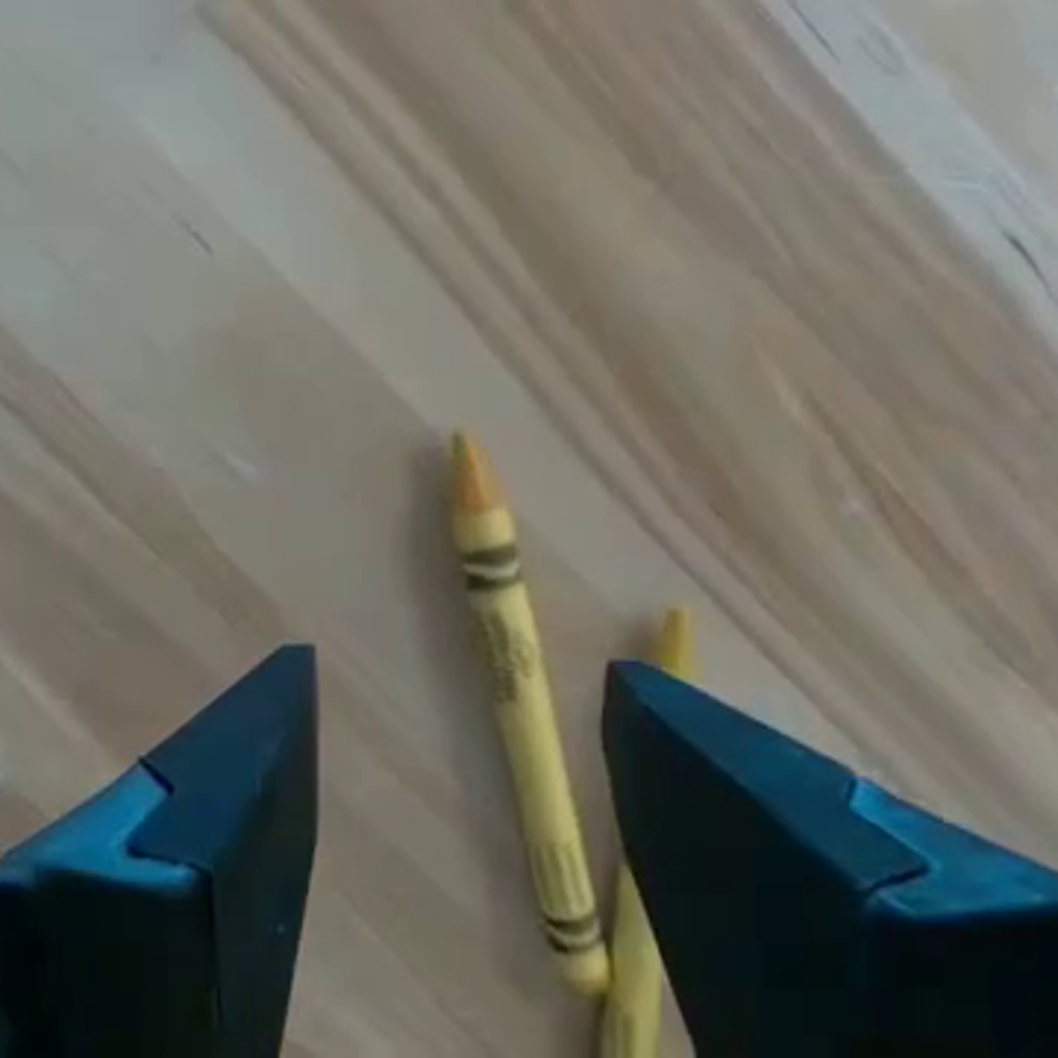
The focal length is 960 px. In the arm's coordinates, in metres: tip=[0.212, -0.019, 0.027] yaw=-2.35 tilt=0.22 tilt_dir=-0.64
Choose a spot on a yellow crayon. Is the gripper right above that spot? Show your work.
Yellow crayon: pixel (515, 733)
Spot straight below the gripper: (476, 620)
Offset right in the image ≈ 0.006 m
Offset up in the image ≈ -0.018 m
Image right, in the arm's axes = (cos(yaw), sin(yaw)) = (cos(-2.35), sin(-2.35)) = (-0.703, -0.711)
Image up, in the arm's axes = (-sin(yaw), cos(yaw)) = (0.711, -0.703)
Move = offset right × image right + offset up × image up = 0.006 × (-0.703, -0.711) + (-0.018) × (0.711, -0.703) = (-0.017, 0.008) m
Target = tip + move = (0.212, -0.019) + (-0.017, 0.008) = (0.195, -0.011) m
Distance to move = √((-0.017)² + 0.008²) = 0.019 m
Lined up (within 0.02 m)? 0.019 < 0.02, so yes
